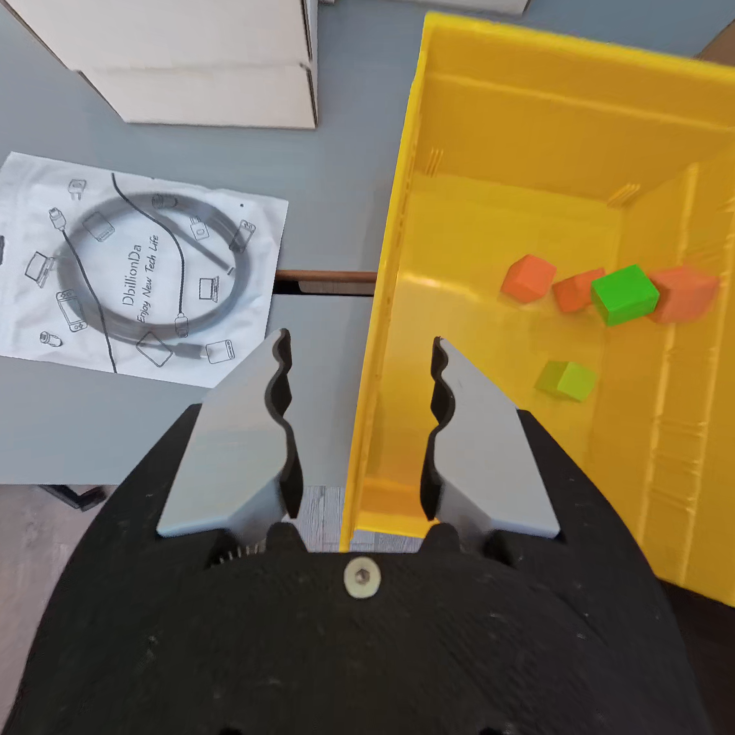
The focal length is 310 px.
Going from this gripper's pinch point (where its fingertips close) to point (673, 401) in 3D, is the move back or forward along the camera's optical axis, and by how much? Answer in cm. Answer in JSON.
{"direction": "forward", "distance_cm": 5.2}

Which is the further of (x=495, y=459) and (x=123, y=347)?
(x=123, y=347)

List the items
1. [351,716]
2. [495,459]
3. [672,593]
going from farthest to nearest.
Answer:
[672,593] > [495,459] > [351,716]

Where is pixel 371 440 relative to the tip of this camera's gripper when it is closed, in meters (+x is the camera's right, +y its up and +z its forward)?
(0.003, -0.074, 0.101)

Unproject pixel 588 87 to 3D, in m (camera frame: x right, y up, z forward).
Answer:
(0.127, 0.161, 0.177)

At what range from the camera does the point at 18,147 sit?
0.249 metres

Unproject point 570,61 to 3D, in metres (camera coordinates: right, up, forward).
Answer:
(0.109, 0.165, 0.166)

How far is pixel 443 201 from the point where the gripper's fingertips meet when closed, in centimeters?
17.5

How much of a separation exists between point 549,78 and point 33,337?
401 millimetres

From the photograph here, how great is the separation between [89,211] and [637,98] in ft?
1.263

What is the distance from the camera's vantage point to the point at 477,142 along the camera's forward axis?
0.225m

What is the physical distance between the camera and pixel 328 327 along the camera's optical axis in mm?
257

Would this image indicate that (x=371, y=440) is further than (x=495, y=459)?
Yes

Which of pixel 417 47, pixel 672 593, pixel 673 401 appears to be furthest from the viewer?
pixel 417 47

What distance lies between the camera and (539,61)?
16.9 centimetres

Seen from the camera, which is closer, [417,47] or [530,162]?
[530,162]

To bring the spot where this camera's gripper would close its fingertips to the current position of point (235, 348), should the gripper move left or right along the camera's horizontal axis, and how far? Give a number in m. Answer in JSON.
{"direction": "left", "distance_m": 0.108}

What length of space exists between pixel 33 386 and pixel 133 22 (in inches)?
10.24

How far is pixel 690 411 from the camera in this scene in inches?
7.66

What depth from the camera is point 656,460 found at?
0.209 metres

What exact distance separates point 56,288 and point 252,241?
0.515ft

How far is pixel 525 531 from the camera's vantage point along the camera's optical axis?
0.200 feet

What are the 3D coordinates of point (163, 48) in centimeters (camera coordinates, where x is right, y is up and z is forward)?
(-12.5, 19.7, 19.0)

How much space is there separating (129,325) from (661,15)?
52.3 centimetres

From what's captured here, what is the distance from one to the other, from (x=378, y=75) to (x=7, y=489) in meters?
1.437

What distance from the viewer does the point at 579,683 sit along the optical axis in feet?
0.132

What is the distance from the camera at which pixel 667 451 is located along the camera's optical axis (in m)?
0.203
